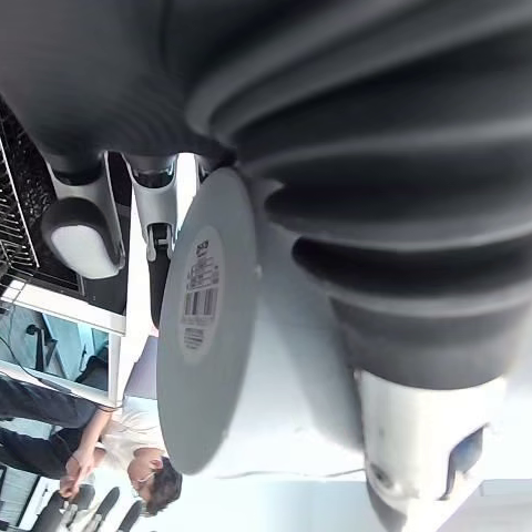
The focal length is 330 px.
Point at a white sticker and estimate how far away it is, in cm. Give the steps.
Pixel: (201, 302)
Endpoints: (194, 361), (209, 226)
Span in pixels = √((209 − 194)² + (361 − 226)²) = 136 px
Physical span ≈ 4.0 cm
Distance from the camera = focal length × physical span / span in pixels = 330 × 4.0 / 136 = 9.7 cm
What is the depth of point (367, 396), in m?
0.071
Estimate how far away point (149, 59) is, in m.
0.061
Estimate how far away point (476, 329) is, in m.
0.055
